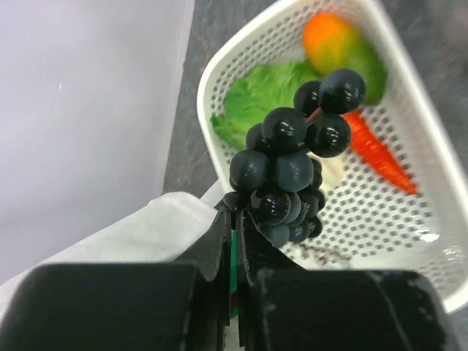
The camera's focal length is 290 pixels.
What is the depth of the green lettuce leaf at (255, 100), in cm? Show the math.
Real span ≈ 12.6 cm
Edge pixels: (218, 133), (299, 62)
Span in pixels = √((299 − 218)² + (133 − 62)²) = 108 px
Depth = focal length × real span / span in pixels = 290 × 12.6 / 108 = 33.8 cm
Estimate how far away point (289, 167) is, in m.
0.135
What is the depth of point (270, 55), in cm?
38.8
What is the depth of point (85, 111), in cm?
42.1
